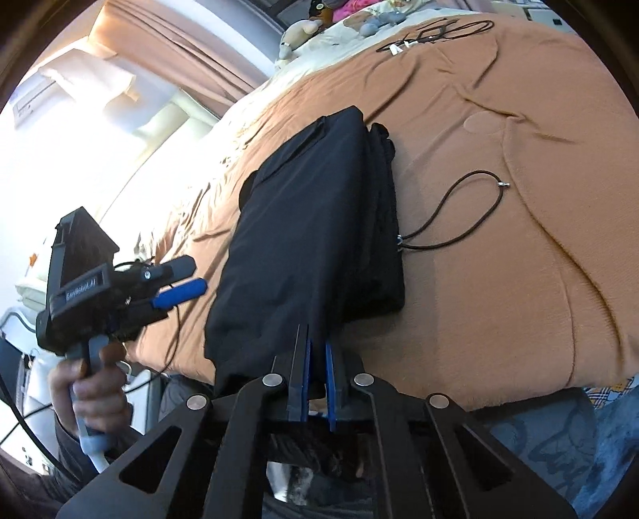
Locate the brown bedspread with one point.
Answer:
(526, 266)

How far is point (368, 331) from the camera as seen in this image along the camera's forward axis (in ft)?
0.549

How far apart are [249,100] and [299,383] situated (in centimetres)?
140.2

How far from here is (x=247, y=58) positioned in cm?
110.5

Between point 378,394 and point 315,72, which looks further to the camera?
point 315,72

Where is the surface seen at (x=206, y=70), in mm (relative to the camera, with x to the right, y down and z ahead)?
(-713, -1286, 1134)

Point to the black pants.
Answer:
(320, 224)

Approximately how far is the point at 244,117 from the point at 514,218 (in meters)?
1.110

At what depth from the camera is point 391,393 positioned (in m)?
0.068

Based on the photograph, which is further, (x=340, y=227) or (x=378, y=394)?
(x=340, y=227)

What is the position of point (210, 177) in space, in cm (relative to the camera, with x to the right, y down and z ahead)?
(-37.1, -32.0, 78.8)

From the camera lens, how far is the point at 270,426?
0.063 m

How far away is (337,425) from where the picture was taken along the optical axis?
2.47 inches

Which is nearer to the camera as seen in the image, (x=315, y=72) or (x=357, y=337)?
(x=357, y=337)

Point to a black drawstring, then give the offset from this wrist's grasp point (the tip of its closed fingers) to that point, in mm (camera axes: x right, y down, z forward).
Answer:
(459, 216), offset (108, -76, 36)

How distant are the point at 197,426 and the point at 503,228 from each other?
0.634ft

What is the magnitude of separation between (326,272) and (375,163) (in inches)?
5.27

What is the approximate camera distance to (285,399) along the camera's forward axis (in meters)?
0.071

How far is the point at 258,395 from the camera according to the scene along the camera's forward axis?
0.224ft

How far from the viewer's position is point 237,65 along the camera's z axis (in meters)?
1.126
